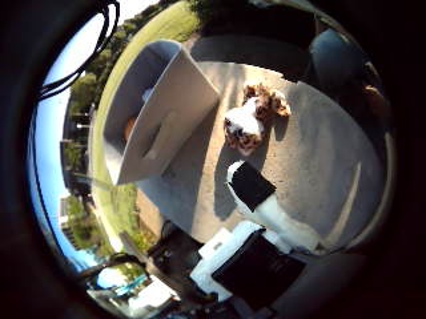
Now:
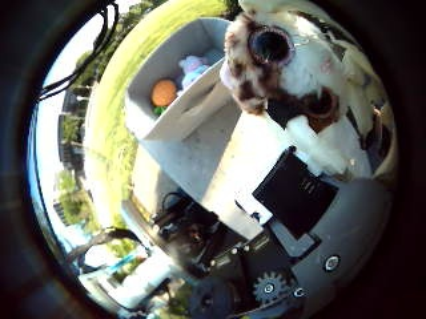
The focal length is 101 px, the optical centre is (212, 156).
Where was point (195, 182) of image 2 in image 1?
[180, 216]
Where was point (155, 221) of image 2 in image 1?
[149, 253]
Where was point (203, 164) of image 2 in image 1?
[183, 198]
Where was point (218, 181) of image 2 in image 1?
[201, 215]
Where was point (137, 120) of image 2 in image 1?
[114, 164]
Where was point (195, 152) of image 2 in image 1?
[173, 186]
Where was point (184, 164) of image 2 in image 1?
[167, 198]
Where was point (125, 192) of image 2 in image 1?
[132, 217]
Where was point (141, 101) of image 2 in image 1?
[118, 142]
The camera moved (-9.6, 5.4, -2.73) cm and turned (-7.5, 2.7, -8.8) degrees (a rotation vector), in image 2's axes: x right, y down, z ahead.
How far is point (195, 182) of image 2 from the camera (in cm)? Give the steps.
Same point in image 1: (180, 216)
Lens distortion: too large to triangulate
Estimated depth ≈ 37.5 cm
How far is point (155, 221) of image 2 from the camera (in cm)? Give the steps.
Same point in image 1: (149, 253)
Lens distortion: too large to triangulate
Estimated depth ≈ 30.3 cm
